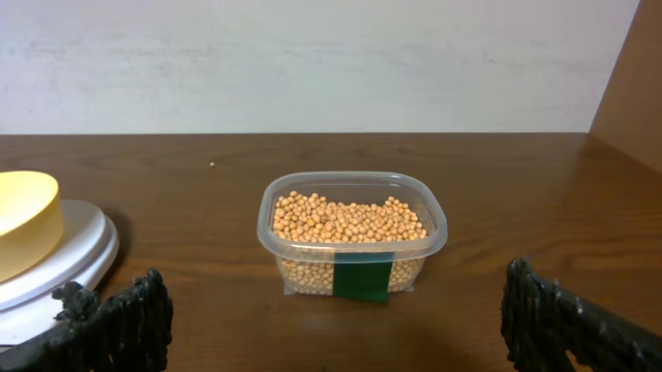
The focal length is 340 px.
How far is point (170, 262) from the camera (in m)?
0.34
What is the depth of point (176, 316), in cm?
28.3
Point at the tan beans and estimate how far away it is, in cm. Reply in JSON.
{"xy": [350, 216], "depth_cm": 31.9}
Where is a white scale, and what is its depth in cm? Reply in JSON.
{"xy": [76, 246], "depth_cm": 29.7}
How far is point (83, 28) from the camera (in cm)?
51.1
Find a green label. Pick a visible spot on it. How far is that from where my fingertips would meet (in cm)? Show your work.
Where the fingertips would meet: at (327, 307), depth ≈ 9.5 cm
Green label: at (361, 278), depth ≈ 27.6 cm
Forward = object depth - fingertip depth = 27.6 - 9.5 = 18.1 cm
Right of the fingertips ≈ 2.8 cm
Down from the fingertips ≈ 4.3 cm
Distance = √(forward² + right² + down²) = √(18.1² + 2.8² + 4.3²) = 18.8 cm
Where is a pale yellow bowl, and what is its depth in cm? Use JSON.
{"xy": [22, 233], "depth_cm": 24.9}
